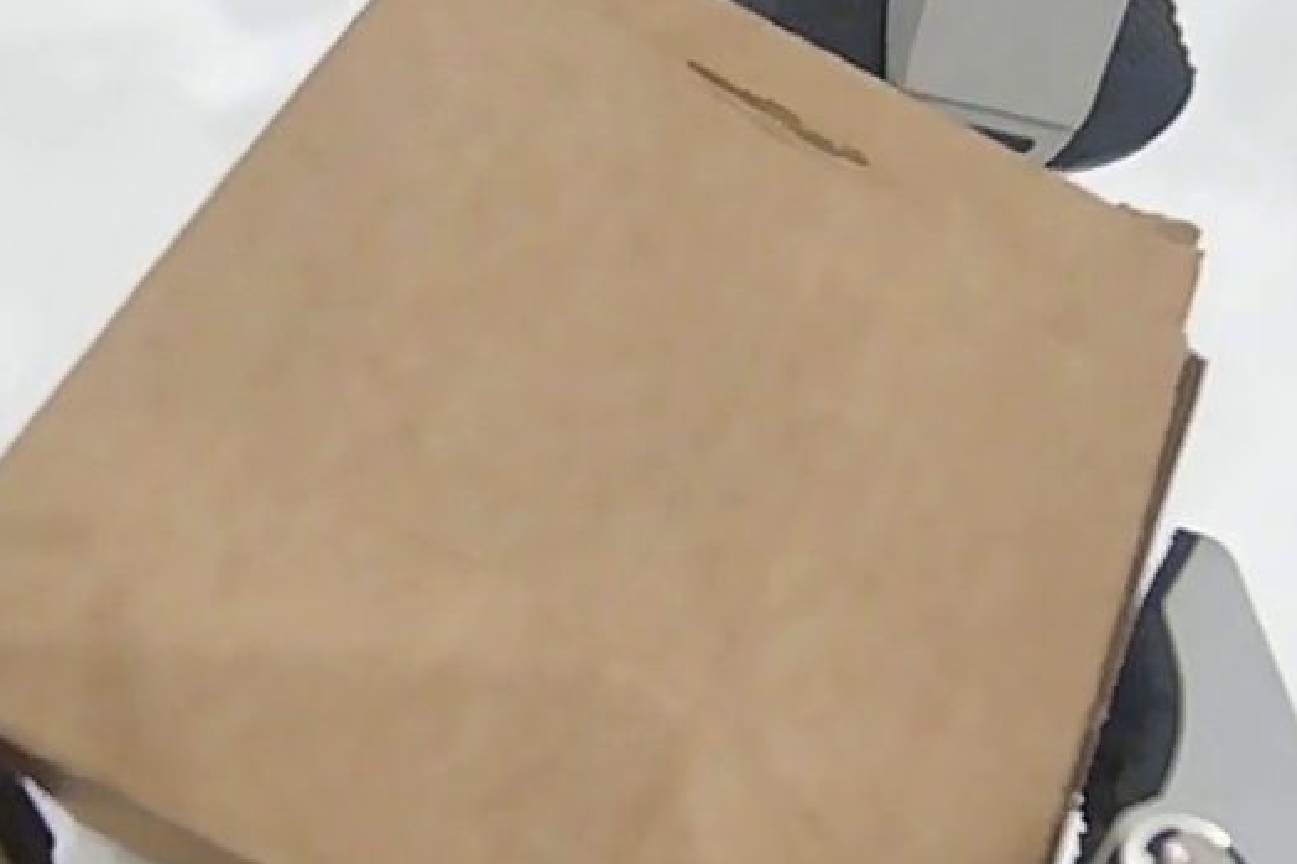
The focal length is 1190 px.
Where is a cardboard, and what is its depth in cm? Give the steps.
Location: (577, 555)
Endpoints: (147, 277), (1078, 762)
Apparent size = √((1078 - 147)² + (762 - 277)²) = 1050 px
Physical size ≈ 8.1 cm
Distance from the camera = focal length × physical size / apparent size = 1190 × 8.1 / 1050 = 9.2 cm
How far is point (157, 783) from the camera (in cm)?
7.6
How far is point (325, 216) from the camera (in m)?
0.095
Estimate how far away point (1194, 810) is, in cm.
8.8
